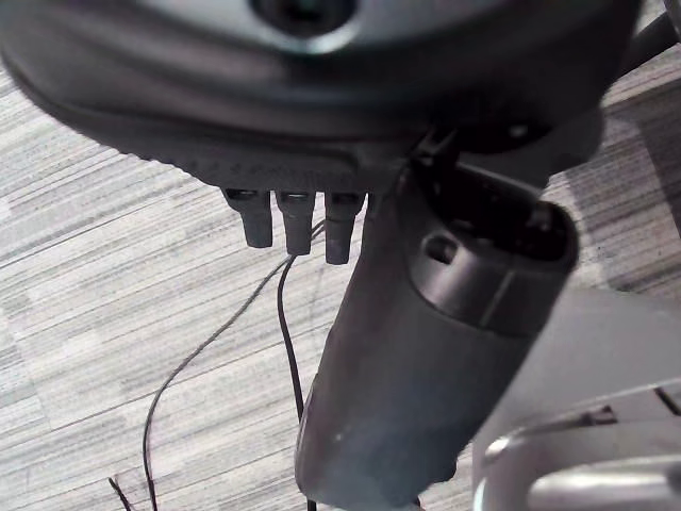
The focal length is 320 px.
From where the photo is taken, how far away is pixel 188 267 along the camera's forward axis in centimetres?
55.5

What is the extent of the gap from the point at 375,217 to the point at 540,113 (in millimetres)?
37

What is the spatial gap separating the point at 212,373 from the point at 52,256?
349 millimetres

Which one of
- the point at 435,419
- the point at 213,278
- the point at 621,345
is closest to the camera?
the point at 435,419

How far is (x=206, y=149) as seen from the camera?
0.063 m

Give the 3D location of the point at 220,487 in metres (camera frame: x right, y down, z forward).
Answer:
(-0.206, 0.385, 0.555)

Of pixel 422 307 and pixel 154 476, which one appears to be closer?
pixel 422 307

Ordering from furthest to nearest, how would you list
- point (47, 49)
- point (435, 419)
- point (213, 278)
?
point (213, 278)
point (435, 419)
point (47, 49)

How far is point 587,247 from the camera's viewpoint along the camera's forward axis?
1.853 ft

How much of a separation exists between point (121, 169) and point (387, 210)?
644 mm

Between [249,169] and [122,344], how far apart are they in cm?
61.9

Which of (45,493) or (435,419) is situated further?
(45,493)

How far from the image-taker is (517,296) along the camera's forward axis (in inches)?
1.89

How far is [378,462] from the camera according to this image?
86 mm

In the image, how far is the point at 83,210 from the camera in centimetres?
55.8

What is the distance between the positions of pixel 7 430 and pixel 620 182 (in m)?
1.195

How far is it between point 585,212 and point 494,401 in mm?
659

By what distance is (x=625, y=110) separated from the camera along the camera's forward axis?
561 mm

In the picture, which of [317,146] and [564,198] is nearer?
[317,146]

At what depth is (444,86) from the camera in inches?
1.69

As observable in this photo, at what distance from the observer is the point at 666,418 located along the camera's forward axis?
0.242 feet

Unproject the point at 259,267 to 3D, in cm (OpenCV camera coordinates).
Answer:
(-14.0, 0.3, 55.5)

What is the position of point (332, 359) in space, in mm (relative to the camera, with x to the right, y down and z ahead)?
(-2, 26, 90)
